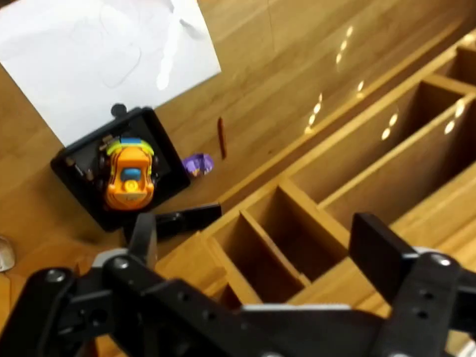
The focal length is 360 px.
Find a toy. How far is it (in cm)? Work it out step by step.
Position in the image: (128, 157)
Opposite edges: (127, 138), (127, 210)
Span in the image = 210 − 138 = 72 px
True span ≈ 11.6 cm
Distance from the camera = focal length × true span / span in the image = 360 × 11.6 / 72 = 58.0 cm
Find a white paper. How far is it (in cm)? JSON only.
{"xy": [91, 53], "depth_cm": 50.8}
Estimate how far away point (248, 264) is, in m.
0.604
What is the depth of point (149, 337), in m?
0.097
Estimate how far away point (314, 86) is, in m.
0.690
